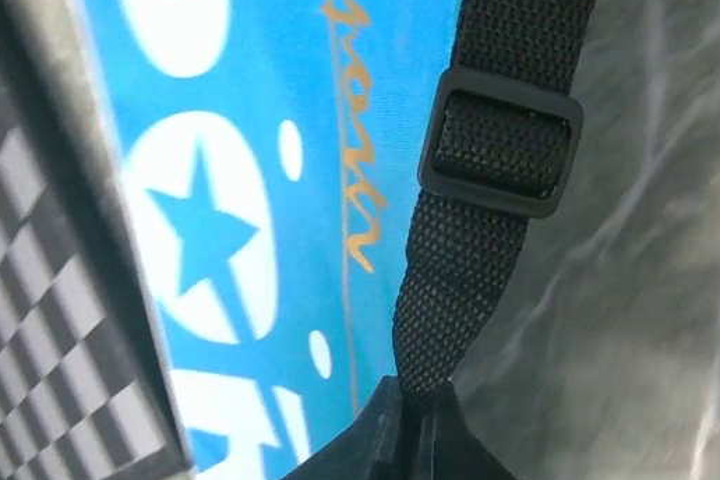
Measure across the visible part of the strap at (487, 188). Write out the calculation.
True size ≈ 2.6 cm
Edges: (420, 172), (555, 206)
Size in the image = √((555 − 420)² + (206 − 172)²) = 139 px
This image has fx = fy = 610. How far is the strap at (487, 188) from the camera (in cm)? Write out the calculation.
Distance = focal length × true size / size in the image = 610 × 2.6 / 139 = 11.4 cm
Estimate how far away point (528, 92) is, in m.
0.107
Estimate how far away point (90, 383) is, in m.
0.331
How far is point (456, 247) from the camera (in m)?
0.118
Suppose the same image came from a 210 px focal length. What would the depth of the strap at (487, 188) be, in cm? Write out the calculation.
Distance = focal length × true size / size in the image = 210 × 2.6 / 139 = 3.9 cm
